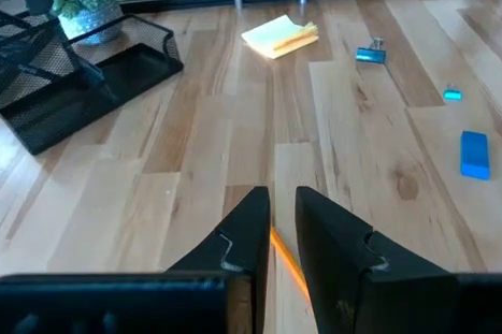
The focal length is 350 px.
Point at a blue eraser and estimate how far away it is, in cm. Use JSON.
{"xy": [474, 140], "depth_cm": 31.1}
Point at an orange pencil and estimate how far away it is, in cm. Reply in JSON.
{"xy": [278, 244], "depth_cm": 26.6}
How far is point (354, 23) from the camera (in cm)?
50.8
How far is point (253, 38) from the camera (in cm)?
48.9
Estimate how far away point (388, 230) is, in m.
0.266
